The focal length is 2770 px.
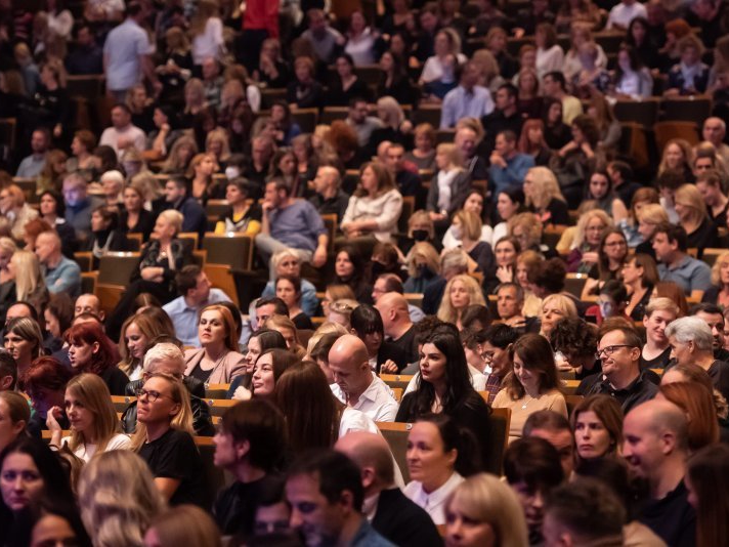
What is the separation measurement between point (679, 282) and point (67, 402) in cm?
590

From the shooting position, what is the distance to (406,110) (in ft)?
71.4

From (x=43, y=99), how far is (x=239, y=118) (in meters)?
2.55

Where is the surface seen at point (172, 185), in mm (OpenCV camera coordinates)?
(-1279, -583, 18459)

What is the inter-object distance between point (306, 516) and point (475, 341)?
17.5 feet

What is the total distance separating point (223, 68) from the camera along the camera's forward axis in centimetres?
2243

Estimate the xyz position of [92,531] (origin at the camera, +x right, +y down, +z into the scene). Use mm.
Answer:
(-679, 644, 6925)

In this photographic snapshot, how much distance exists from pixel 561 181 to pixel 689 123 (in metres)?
1.36

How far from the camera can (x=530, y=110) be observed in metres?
19.8

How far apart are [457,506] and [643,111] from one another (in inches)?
547

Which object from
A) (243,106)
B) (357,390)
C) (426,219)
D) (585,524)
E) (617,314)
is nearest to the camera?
(585,524)

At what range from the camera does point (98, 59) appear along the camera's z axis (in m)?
23.7

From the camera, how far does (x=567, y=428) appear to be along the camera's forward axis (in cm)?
795

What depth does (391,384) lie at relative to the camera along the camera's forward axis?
11.3 metres

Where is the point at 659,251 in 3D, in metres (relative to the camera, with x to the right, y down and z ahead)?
(1.57, -0.12, 14.70)

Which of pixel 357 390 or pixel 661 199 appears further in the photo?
pixel 661 199

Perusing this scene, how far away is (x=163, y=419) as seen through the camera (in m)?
9.02

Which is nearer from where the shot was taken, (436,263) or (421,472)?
(421,472)

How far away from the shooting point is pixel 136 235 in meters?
17.9

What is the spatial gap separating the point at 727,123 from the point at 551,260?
18.0 ft

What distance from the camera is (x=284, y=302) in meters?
13.5

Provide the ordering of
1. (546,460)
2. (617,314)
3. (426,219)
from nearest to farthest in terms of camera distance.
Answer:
(546,460) < (617,314) < (426,219)
